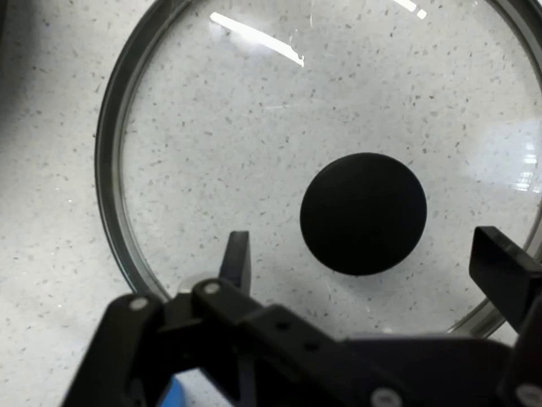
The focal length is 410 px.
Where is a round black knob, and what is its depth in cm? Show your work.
Pixel: (364, 213)
Opposite edges: (300, 214), (427, 214)
Size in pixels = 427 − 300 = 127 px
Physical size ≈ 5.8 cm
Distance from the camera = focal length × physical size ÷ size in pixels = 410 × 5.8 ÷ 127 = 18.7 cm
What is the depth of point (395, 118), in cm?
24.1
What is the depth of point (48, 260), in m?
0.255
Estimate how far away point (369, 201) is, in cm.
18.4
